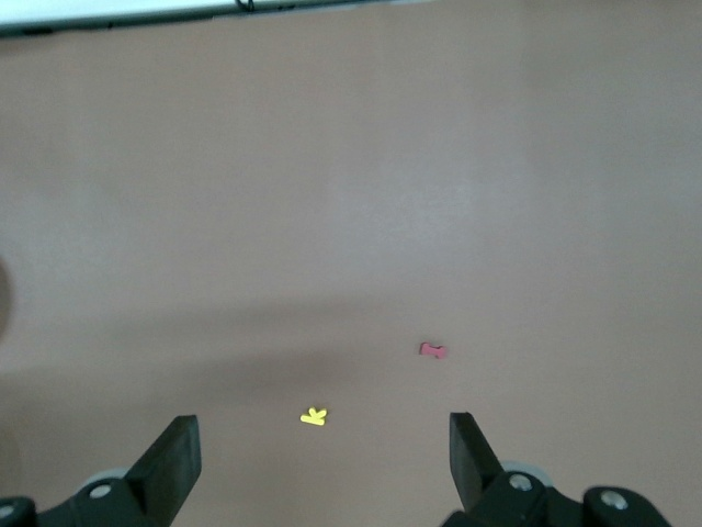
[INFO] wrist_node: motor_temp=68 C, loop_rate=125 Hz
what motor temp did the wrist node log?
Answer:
The wrist node logged a motor temp of 68 C.
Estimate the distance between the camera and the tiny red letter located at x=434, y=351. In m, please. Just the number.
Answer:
0.580
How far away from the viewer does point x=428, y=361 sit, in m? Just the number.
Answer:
0.584
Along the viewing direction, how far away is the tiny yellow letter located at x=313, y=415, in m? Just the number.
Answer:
0.589
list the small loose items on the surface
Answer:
a yellow piece, a pinkish-red piece
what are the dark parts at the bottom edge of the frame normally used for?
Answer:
They look like gripper fingers, which are used to grasp and hold objects.
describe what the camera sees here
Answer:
A mostly bare beige surface with two tiny colored letter-like pieces on it and black gripper fingers at the bottom edge.
